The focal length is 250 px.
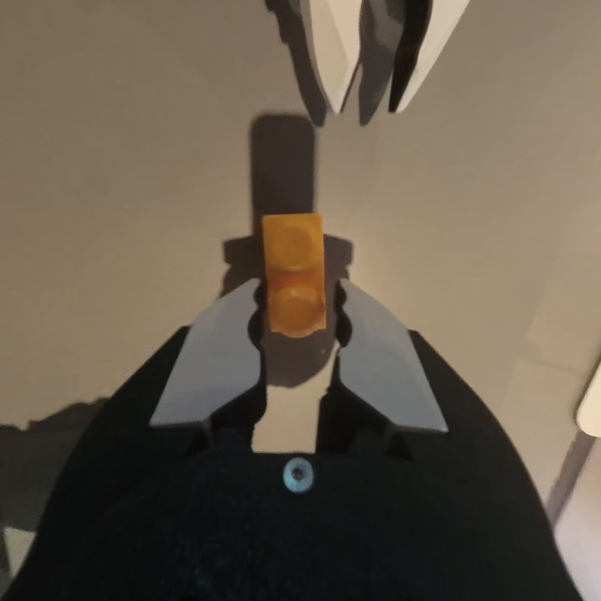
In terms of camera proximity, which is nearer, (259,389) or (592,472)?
(259,389)

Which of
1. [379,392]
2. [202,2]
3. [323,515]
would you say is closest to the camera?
[323,515]

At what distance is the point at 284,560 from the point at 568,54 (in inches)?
12.76

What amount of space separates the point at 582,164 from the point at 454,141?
10.6cm

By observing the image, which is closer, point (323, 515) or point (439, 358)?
point (323, 515)

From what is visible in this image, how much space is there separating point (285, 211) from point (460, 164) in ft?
0.462

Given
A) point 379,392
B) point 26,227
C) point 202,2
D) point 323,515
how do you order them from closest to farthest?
point 323,515 < point 379,392 < point 202,2 < point 26,227

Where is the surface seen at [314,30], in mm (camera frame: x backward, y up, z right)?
(-98, 105, 5)

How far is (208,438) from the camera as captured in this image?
6.3 centimetres

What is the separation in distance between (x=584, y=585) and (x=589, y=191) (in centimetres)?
47.8

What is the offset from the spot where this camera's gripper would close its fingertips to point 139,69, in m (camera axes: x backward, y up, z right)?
(-0.031, 0.151, -0.112)

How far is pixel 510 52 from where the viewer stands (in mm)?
179

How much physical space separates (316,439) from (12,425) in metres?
0.284

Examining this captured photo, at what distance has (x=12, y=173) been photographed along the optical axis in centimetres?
18.6

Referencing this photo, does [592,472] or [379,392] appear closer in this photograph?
[379,392]

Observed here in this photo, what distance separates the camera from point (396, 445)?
0.062 m

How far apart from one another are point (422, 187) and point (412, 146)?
0.031 meters

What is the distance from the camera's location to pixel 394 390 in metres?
0.071

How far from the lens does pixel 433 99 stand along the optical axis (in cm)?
18.5

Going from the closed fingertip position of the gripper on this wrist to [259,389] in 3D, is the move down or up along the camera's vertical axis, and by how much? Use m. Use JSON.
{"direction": "down", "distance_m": 0.034}

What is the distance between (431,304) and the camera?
22.2 cm

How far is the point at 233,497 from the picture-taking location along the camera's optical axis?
0.046 metres

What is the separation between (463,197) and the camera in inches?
7.95

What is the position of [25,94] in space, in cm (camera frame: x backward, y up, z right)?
(-17.5, 14.3, -19.1)

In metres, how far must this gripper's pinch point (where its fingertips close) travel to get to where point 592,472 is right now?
0.394

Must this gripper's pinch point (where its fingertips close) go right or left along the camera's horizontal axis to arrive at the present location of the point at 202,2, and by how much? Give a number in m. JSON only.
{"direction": "left", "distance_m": 0.065}

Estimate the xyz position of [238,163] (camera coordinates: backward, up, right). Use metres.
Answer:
(-0.191, 0.104, -0.047)
